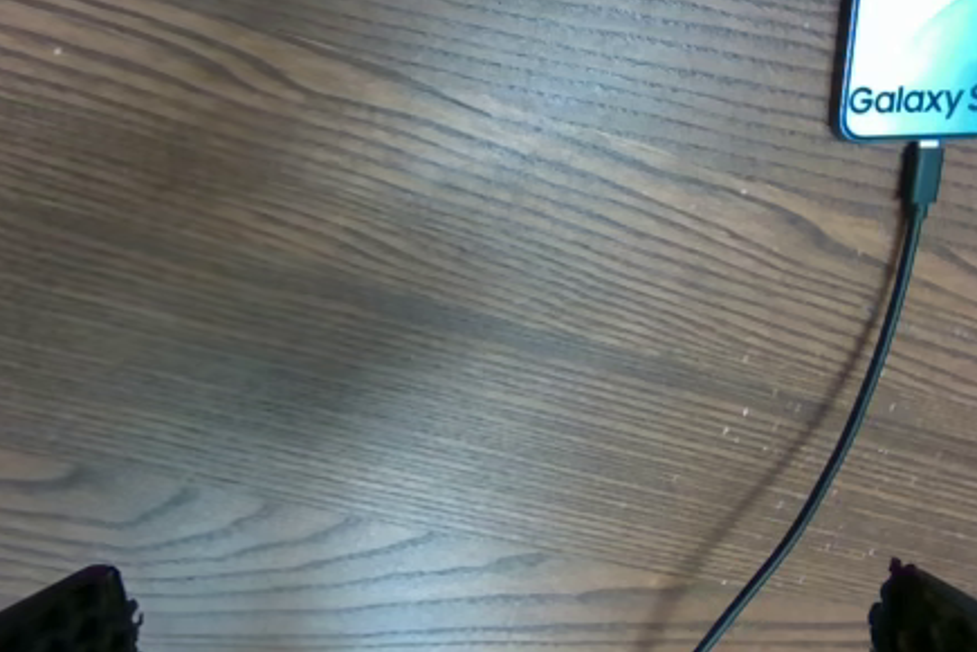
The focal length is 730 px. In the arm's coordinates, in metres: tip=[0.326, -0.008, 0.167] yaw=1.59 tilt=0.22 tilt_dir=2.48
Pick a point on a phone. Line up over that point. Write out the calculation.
Phone: pixel (948, 3)
Spot straight below the gripper: (414, 307)
Offset right in the picture ≈ 0.181 m
Offset up in the picture ≈ 0.105 m
Picture right, in the arm's axes = (cos(yaw), sin(yaw)) = (cos(1.59), sin(1.59)) = (-0.019, 1.000)
Picture up, in the arm's axes = (-sin(yaw), cos(yaw)) = (-1.000, -0.019)
Move = offset right × picture right + offset up × picture up = 0.181 × (-0.019, 1.000) + 0.105 × (-1.000, -0.019) = (-0.108, 0.179) m
New position = tip + move = (0.326, -0.008) + (-0.108, 0.179) = (0.218, 0.171) m
Distance to move = √((-0.108)² + 0.179²) = 0.209 m
Lined up already (within 0.02 m)? 0.209 ≥ 0.02, so no
